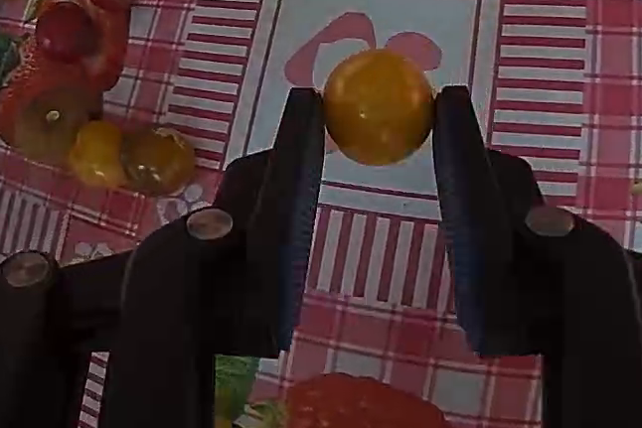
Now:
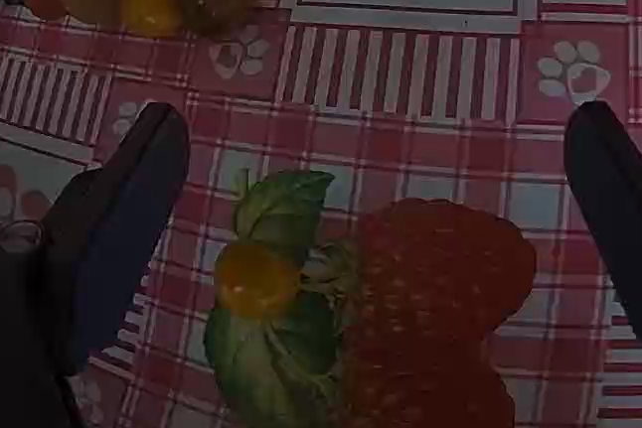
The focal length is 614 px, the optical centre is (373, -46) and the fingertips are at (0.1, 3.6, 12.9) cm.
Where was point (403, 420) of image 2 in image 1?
out of view
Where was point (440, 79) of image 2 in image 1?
[374, 262]
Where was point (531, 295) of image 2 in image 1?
out of view
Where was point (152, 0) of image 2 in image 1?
[99, 153]
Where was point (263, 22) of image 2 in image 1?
[206, 183]
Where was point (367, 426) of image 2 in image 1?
out of view
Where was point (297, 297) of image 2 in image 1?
out of view
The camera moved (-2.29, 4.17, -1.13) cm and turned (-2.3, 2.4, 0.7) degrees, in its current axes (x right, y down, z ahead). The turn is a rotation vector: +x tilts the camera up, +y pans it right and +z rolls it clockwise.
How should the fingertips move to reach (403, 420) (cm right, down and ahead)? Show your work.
In image 1: out of view, so can't triangulate
Estimated depth ≈ 11.9 cm
Right of the camera ≈ 0.7 cm
Down from the camera ≈ 11.5 cm
From the fingertips = (right, down, depth) - fingertips = (0.7, 11.5, 11.9) - (0.1, 3.6, 12.9) = (0.6, 7.9, -1.0) cm
Between the fingers? no
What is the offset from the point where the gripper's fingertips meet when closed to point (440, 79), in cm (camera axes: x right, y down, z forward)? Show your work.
In image 1: (374, 262)
Lens distortion: too large to triangulate
Estimated depth ≈ 16.1 cm
Right of the camera = (x - centre x) * depth / focal length = (440 - 373) * 16.1 / 614 = 1.8 cm
Down from the camera = (y - centre y) * depth / focal length = (79 - (-46)) * 16.1 / 614 = 3.3 cm
From the fingertips = (right, down, depth) - fingertips = (1.8, 3.3, 16.1) - (0.1, 3.6, 12.9) = (1.7, -0.3, 3.2) cm
Between the fingers? no
